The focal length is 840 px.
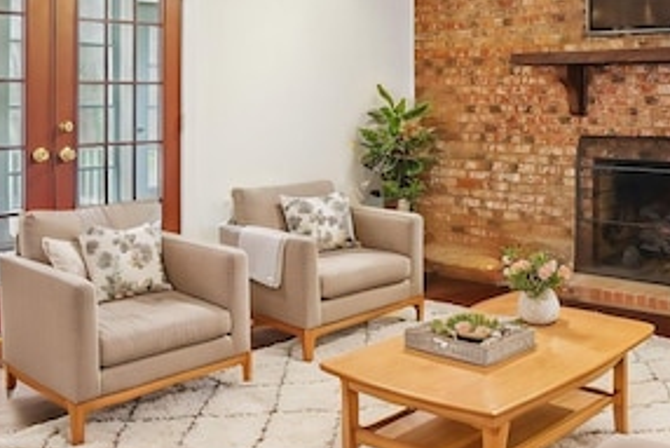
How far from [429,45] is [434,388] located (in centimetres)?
424

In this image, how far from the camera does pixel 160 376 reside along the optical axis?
3.59 metres

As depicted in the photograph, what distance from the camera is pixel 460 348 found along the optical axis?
3048 mm

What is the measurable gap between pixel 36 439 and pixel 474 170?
154 inches

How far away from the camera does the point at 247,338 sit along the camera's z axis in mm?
3947

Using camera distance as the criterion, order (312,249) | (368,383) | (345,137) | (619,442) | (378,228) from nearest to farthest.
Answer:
(619,442), (368,383), (312,249), (378,228), (345,137)

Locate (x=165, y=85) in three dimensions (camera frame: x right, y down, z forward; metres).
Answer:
(-1.03, -0.85, 5.16)

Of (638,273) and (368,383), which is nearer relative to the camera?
(368,383)

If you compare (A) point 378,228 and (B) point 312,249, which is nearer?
(B) point 312,249

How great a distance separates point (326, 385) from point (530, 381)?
50.4 inches

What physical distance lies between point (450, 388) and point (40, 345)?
167 centimetres

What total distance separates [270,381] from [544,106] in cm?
302

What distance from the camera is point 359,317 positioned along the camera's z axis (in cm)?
460

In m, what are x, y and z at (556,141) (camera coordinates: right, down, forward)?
(1.56, -0.58, 5.86)

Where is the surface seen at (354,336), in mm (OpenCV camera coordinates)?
(114, 590, 4646)

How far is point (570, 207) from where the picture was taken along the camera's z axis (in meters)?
5.84

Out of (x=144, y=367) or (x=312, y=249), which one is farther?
(x=312, y=249)

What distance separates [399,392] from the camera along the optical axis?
109 inches

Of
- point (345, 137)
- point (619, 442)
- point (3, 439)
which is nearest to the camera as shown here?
point (619, 442)

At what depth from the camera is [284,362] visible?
4.25m

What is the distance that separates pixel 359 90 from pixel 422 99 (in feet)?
2.08

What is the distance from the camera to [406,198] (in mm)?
6316

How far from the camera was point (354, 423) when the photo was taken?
9.87 feet
